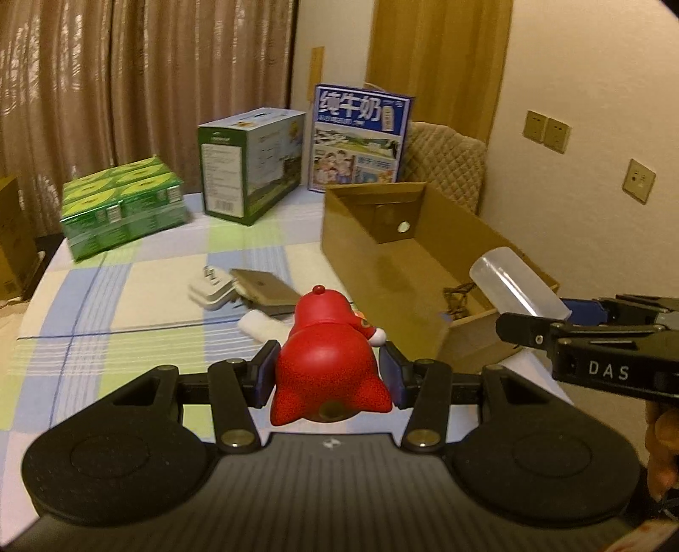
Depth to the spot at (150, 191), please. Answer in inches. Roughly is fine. 21 inches
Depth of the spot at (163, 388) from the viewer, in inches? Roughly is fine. 3 inches
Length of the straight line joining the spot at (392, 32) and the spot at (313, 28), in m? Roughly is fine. 0.54 meters
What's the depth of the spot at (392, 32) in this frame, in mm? 642 millimeters
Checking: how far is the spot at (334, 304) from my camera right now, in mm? 150 millimeters
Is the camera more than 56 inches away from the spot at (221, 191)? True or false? False
